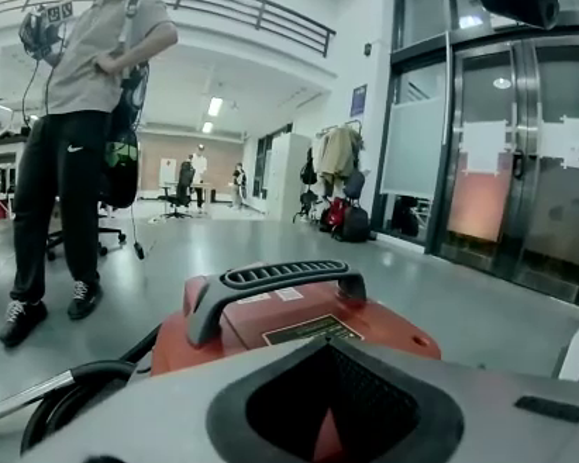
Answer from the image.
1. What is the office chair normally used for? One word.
Sitting
2. Compute the depth of the spot at pixel column 202, row 97 in camera coordinates.
4.43 metres, roughly.
3. How far do you reckon the spot at pixel column 202, row 97 is from the spot at pixel column 433, row 128?
About 4.84 metres.
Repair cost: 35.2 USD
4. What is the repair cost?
The repair cost is 35.2 USD.
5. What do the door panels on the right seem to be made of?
They seem to be made of glass in dark frames.
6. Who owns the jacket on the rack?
The photo can't show who owns the jacket.
